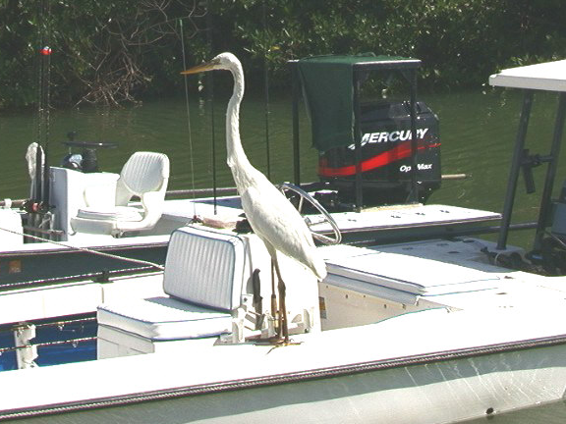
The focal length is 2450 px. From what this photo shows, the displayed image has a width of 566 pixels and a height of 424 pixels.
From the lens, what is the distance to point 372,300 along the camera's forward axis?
13.8m

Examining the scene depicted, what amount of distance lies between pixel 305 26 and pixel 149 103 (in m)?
3.02

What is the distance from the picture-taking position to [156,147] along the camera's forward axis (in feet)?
106

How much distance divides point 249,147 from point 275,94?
388 inches

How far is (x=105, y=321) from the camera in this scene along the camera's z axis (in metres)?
12.6

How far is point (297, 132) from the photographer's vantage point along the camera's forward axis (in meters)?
19.6

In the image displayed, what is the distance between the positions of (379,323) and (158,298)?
4.22ft

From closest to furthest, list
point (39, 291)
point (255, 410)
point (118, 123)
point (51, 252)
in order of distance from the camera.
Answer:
point (255, 410), point (39, 291), point (51, 252), point (118, 123)

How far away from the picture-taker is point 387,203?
760 inches

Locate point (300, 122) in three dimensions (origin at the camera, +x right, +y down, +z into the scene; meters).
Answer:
(0.24, -1.28, 34.87)

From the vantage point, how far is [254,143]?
105 feet

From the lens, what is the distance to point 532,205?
2343 centimetres

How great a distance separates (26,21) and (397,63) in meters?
22.3

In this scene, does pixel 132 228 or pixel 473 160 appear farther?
pixel 473 160

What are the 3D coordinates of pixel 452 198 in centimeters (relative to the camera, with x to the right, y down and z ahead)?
(174, -14, 2517)

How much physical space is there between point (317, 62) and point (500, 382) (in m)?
6.14

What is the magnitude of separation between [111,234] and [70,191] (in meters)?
0.48

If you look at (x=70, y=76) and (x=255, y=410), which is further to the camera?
(x=70, y=76)

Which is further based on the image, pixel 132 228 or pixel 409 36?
pixel 409 36

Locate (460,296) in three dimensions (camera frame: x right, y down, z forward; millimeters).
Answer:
(966, 463, 13363)

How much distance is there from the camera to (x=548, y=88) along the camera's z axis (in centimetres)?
1398

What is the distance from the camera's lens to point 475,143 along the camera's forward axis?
3106 centimetres

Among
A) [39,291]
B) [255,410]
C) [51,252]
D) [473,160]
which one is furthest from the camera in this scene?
[473,160]
